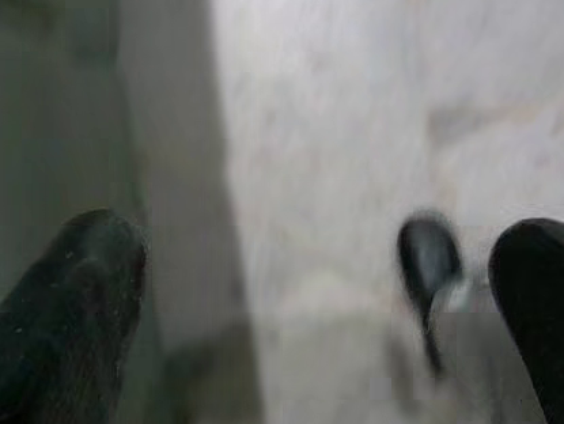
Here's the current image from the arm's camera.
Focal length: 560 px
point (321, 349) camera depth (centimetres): 66
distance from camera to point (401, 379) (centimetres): 65
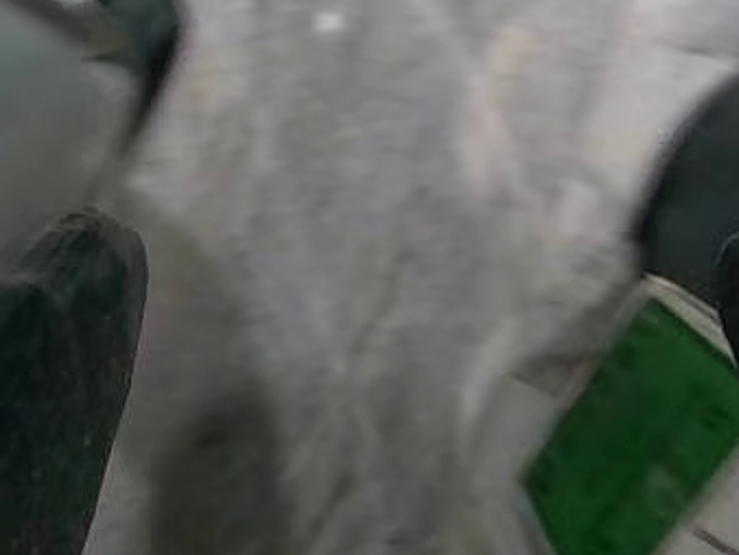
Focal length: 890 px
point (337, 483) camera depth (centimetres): 70
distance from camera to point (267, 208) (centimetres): 63
